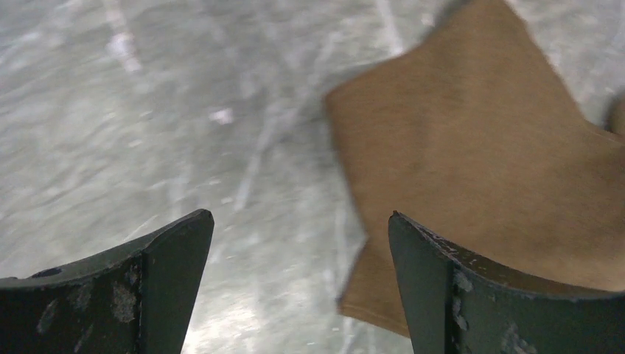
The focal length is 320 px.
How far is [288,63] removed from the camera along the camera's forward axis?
238 mm

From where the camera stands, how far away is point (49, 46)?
0.208 metres

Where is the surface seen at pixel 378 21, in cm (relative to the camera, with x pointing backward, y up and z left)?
(-24.9, 12.4, -5.3)

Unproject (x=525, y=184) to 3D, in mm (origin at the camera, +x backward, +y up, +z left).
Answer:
(-281, -5, -190)

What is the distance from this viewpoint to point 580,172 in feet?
0.954

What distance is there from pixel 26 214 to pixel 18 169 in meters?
0.030

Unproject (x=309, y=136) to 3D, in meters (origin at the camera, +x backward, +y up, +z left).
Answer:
(-0.245, 0.032, 0.002)

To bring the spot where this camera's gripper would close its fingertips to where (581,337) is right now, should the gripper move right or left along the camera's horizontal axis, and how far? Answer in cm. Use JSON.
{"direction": "right", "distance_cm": 4.6}

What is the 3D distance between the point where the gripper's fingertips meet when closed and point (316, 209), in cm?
10.1

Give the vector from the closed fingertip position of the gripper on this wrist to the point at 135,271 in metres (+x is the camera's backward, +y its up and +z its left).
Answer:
(0.064, -0.008, 0.042)

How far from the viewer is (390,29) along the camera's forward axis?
9.90 inches

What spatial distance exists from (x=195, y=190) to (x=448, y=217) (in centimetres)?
20.6

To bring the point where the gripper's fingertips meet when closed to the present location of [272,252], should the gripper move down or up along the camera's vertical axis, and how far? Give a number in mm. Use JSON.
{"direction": "down", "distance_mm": 39}

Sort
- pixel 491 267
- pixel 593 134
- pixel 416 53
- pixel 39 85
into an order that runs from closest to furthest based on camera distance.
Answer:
pixel 491 267 < pixel 39 85 < pixel 416 53 < pixel 593 134

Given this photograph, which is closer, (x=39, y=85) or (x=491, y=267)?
(x=491, y=267)

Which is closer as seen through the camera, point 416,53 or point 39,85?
point 39,85

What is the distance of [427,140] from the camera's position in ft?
0.860

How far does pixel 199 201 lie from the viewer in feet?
0.763

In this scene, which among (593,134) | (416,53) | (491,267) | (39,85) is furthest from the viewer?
(593,134)

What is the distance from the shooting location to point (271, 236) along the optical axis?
0.244 metres

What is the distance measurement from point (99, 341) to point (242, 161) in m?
0.173

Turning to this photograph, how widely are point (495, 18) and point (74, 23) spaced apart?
0.317 metres

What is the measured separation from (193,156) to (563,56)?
0.331 metres

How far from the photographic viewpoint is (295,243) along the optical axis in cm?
24.8

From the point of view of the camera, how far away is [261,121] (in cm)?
23.7

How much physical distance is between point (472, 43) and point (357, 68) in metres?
0.104
